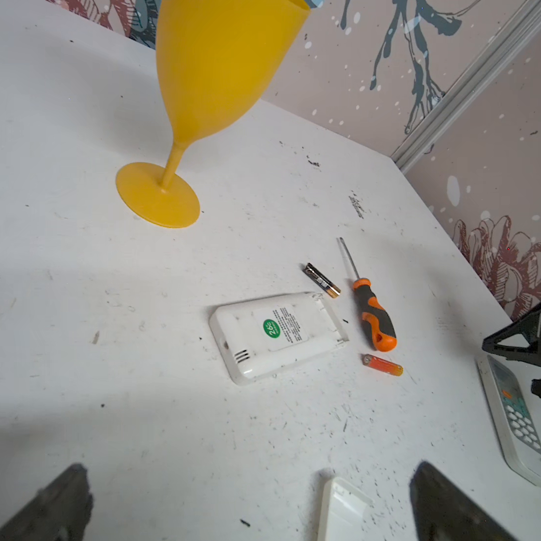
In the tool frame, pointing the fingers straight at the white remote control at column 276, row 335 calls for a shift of 2.4 cm to the right and 5.2 cm down.
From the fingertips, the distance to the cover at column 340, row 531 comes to 15.2 cm.
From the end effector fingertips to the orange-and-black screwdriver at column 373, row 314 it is 27.0 cm.
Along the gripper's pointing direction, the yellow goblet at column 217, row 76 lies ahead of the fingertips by 16.7 cm.
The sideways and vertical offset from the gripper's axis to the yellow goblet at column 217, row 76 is 1.5 cm to the left and 10.4 cm up.
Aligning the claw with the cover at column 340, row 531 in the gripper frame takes 5.8 cm to the right and 12.9 cm down.
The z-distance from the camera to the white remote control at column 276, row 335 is 24.6 cm.
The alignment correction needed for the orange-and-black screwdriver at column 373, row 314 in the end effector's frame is 12.9 cm to the right and 8.3 cm down.
